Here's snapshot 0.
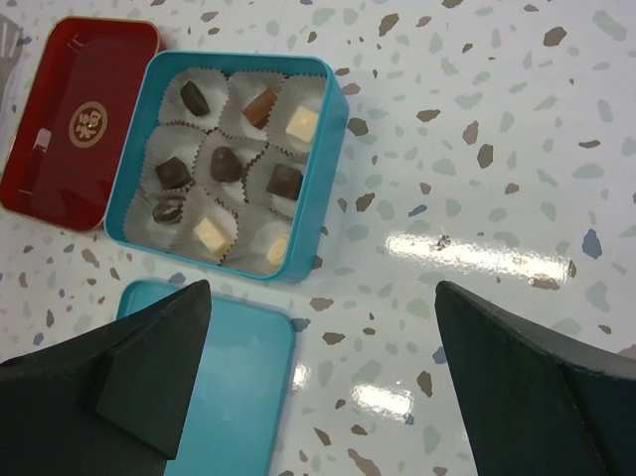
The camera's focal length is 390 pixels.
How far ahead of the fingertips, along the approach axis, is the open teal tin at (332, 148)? 7.6 in
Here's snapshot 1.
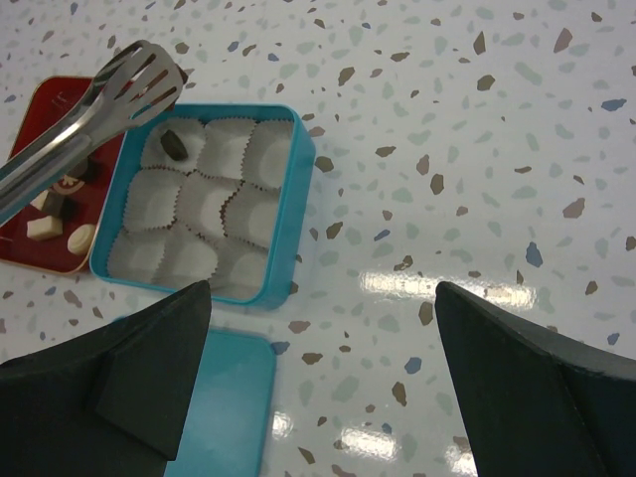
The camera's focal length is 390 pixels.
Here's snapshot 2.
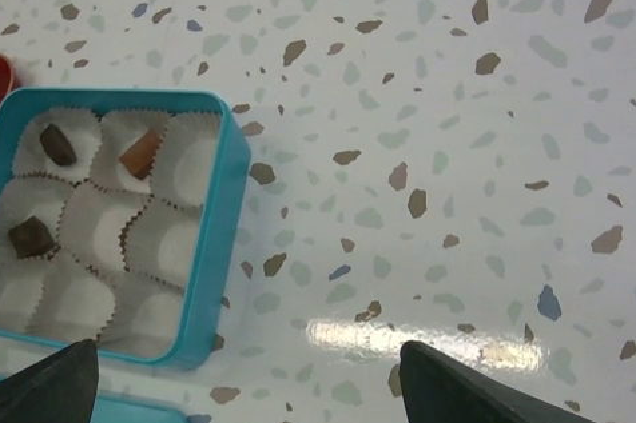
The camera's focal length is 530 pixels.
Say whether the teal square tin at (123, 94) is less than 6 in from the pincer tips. No
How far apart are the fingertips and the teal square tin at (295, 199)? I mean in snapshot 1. 8.6 in
